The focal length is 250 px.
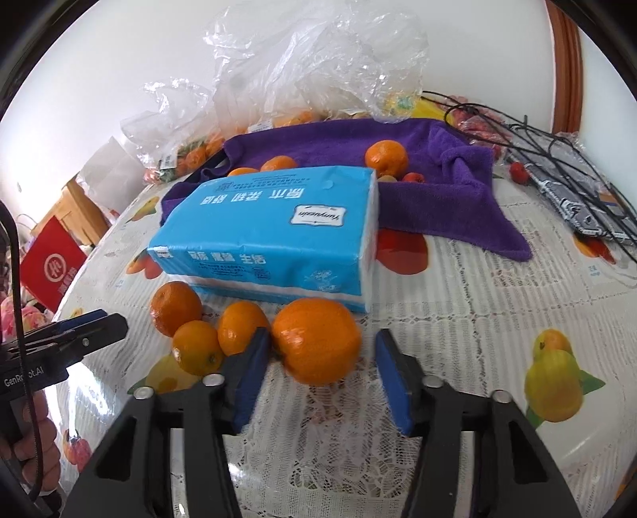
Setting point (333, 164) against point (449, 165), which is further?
point (333, 164)

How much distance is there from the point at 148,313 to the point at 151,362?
0.052 m

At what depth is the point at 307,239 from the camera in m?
0.115

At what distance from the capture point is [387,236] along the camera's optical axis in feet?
0.613

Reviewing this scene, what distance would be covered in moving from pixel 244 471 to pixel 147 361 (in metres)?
0.114

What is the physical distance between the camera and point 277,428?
0.107m

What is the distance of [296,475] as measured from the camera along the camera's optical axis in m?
0.087

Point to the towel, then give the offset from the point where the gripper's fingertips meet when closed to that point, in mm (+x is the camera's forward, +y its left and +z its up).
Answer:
(438,191), offset (31, -83, 95)

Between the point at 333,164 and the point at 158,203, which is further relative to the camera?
the point at 158,203

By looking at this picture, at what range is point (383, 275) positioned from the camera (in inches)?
6.48

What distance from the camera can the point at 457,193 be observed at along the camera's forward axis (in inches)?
6.11

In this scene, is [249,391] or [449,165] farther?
[449,165]

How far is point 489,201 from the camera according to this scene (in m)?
0.149

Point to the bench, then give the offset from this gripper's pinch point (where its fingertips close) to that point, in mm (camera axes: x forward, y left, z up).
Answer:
[477, 318], offset (-1, -95, 7)

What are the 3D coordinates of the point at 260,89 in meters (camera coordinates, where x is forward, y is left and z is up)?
(0.299, 0.098, 0.285)

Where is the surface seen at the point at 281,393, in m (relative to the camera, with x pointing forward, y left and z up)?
(0.121, 0.023, -0.067)

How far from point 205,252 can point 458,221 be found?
176 millimetres

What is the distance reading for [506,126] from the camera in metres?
0.253

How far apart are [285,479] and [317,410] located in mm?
42
